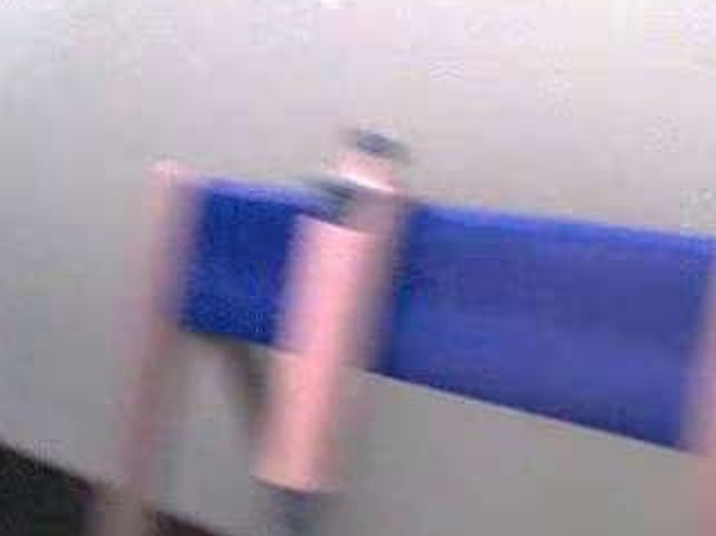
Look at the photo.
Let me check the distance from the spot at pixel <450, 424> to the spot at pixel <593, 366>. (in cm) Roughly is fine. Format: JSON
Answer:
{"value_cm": 21}
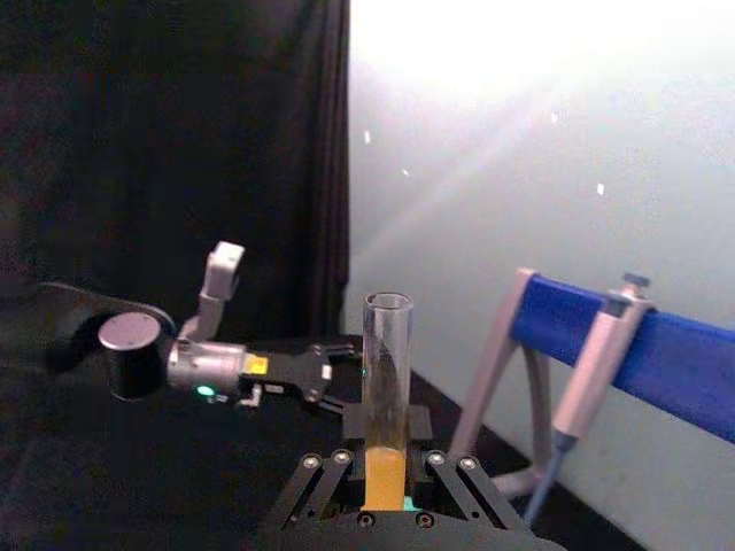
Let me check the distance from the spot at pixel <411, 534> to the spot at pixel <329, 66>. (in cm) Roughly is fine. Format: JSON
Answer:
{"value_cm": 114}
